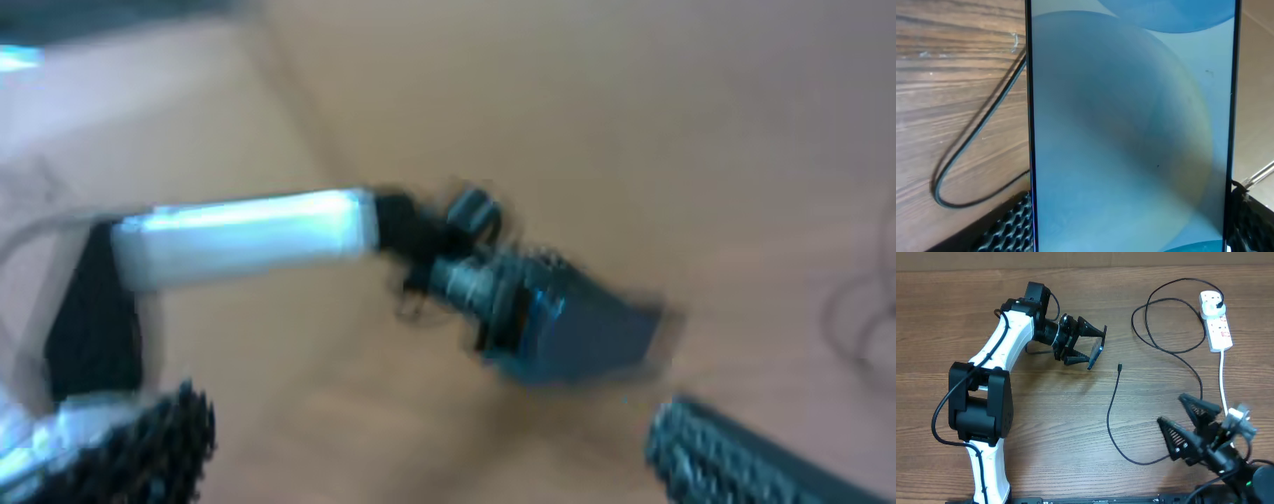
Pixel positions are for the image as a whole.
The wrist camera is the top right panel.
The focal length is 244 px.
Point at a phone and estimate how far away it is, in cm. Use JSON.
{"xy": [1129, 125], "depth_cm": 8.0}
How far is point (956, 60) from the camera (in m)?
0.154
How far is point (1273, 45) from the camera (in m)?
0.726
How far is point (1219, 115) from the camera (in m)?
0.079
